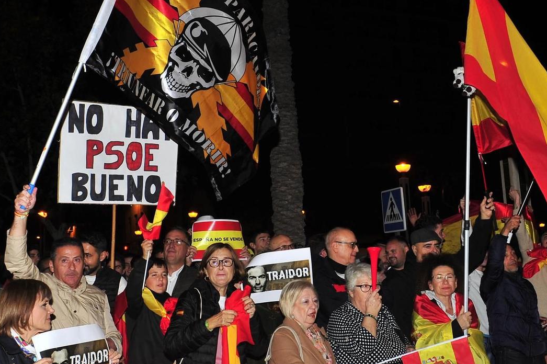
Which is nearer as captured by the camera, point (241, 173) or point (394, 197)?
point (241, 173)

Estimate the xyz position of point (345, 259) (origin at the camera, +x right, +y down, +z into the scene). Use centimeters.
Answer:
(64, 69, 731)

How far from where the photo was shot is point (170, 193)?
8339 millimetres

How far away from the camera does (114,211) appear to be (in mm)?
8496

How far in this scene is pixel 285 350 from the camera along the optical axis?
5.82 m

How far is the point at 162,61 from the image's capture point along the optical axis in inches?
289

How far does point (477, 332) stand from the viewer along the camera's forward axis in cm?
713

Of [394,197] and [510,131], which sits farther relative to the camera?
[394,197]

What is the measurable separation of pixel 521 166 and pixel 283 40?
4589 millimetres

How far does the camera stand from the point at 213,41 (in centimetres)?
782

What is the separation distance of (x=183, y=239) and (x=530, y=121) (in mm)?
3369

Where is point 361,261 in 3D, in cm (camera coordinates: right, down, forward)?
(75, 68, 697)

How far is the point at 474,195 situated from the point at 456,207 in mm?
12211

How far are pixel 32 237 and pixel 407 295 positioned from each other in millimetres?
54606

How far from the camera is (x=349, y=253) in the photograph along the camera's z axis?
7329 millimetres

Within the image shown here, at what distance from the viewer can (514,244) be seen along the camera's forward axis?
8985 millimetres

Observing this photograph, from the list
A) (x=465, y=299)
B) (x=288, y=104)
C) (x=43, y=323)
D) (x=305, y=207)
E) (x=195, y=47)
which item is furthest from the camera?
(x=305, y=207)

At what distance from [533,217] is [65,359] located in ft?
32.4

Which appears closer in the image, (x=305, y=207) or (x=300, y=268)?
(x=300, y=268)

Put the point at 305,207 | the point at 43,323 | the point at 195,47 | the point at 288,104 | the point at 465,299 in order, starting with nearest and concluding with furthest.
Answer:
the point at 43,323 < the point at 465,299 < the point at 195,47 < the point at 288,104 < the point at 305,207

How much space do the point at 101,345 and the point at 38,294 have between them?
20.2 inches

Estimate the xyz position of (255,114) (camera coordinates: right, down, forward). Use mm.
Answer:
(-183, -692, 8346)

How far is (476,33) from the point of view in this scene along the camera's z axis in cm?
696
